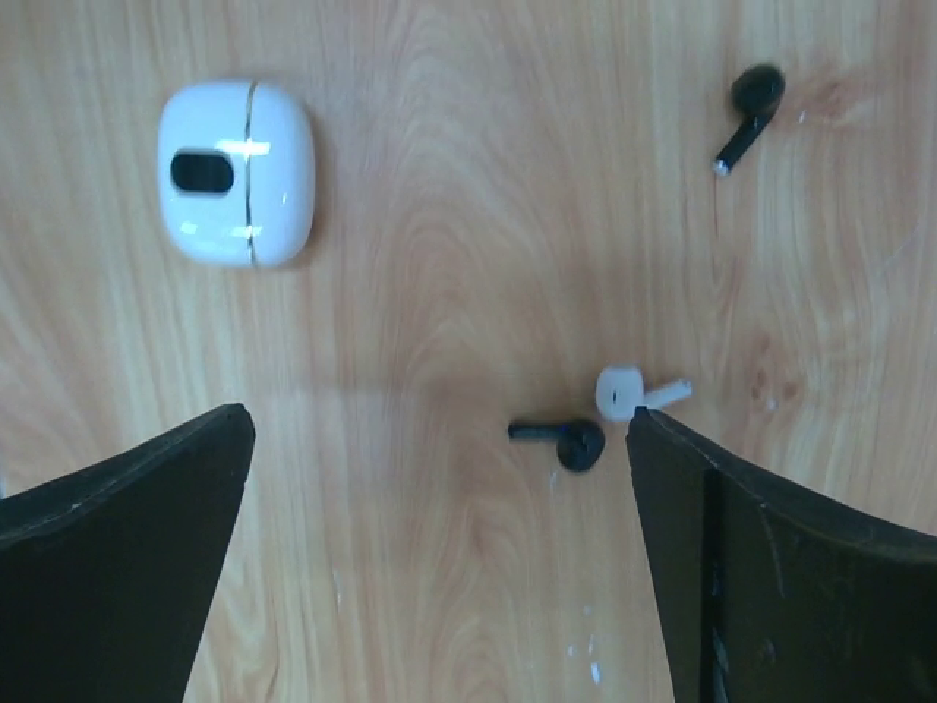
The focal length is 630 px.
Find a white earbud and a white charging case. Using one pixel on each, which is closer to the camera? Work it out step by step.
White earbud: pixel (620, 388), depth ≈ 20.4 cm
White charging case: pixel (236, 154), depth ≈ 17.6 cm
Depths: 17.6 < 20.4
Closer: white charging case
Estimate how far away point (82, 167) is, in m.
0.20
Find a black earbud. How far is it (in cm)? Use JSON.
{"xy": [757, 91], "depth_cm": 18.3}
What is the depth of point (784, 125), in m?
0.19
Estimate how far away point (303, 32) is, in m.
0.19
